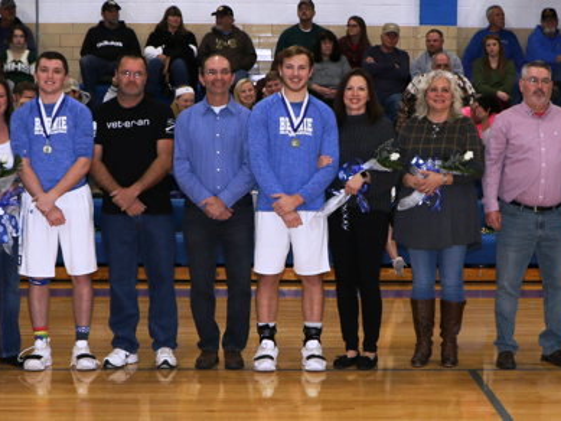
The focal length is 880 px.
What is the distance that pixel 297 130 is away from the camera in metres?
4.38

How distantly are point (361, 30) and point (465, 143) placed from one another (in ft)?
17.9

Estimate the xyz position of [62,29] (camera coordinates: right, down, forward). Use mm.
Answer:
(-2502, -2080, 10014)

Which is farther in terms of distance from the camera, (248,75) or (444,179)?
(248,75)

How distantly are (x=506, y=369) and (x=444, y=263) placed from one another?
2.11 ft

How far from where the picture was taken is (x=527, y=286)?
7.41m

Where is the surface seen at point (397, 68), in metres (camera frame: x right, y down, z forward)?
(1.24, -1.51, 9.42)

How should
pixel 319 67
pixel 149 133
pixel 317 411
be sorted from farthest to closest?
1. pixel 319 67
2. pixel 149 133
3. pixel 317 411

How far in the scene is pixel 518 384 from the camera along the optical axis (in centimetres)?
434

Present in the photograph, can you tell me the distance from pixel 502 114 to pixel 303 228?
1207 mm

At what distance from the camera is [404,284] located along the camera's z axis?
24.2ft

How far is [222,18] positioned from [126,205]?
5436mm

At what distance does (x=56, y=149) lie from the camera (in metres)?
4.40

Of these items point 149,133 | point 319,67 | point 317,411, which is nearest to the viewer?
point 317,411

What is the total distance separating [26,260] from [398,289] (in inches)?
142

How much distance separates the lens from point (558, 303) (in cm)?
471

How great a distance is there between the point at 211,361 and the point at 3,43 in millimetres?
6171

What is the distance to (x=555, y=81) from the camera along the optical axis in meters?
9.84

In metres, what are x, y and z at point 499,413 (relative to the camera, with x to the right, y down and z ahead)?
(0.94, 0.87, 3.84)

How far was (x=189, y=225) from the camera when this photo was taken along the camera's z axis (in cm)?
454

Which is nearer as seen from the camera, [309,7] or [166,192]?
[166,192]

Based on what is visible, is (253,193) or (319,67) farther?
(319,67)

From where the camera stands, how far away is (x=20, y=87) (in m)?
5.25
